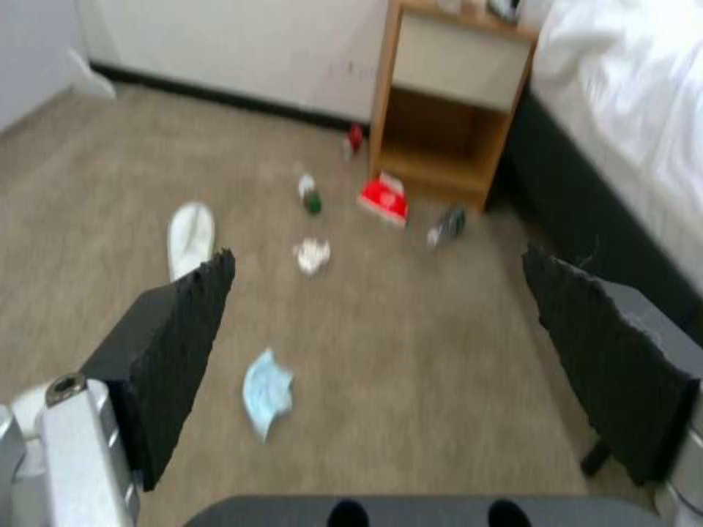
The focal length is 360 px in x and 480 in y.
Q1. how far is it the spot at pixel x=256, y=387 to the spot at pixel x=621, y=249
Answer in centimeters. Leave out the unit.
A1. 71.2

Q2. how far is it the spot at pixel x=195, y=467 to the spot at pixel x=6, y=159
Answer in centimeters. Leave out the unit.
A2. 91.2

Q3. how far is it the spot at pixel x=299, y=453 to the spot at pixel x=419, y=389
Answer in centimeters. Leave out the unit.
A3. 26.8

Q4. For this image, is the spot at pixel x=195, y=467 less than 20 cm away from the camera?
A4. No.

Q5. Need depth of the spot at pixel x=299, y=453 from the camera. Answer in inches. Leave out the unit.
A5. 24.4

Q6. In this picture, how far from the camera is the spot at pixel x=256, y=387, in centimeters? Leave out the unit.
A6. 65.9

